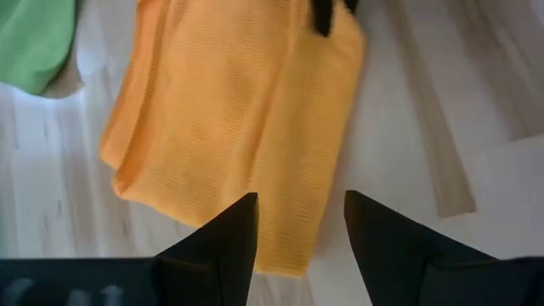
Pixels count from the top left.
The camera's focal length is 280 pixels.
Q1. remaining gripper advance to the cloth at 36,21?
A1. roughly 7.9 in

Q2. what's the side-to-side gap from the fingers to the orange towel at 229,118
A2. 1.4 in to the left

Q3. what depth is the orange towel at
A3. roughly 6.4 in

Q4. How far across, left or right, is the cloth at 36,21 from the jaws?
A4. 9.7 in to the left

